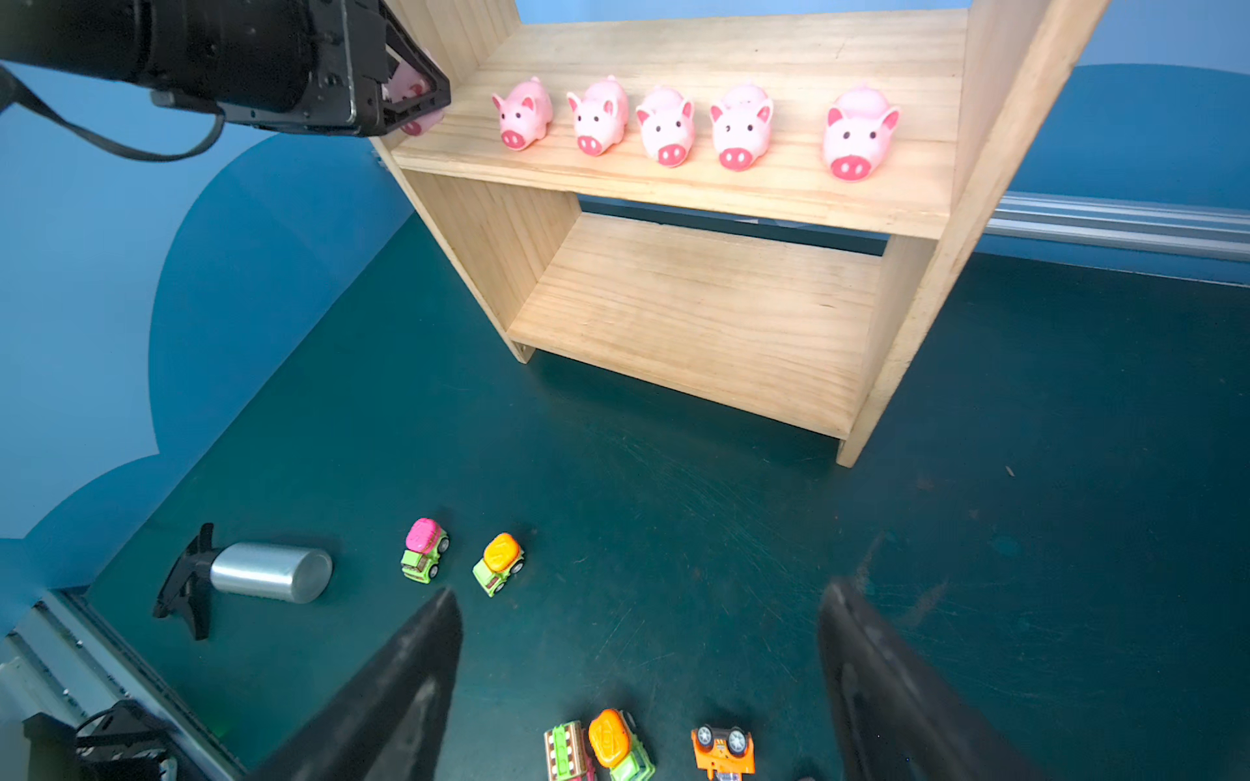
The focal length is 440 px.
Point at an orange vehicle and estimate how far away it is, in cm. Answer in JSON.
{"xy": [722, 746], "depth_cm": 31.0}
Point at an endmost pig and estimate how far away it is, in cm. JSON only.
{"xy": [527, 107], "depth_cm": 28.6}
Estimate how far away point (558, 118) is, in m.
0.314
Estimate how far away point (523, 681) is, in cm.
37.9
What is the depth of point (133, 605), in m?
0.491
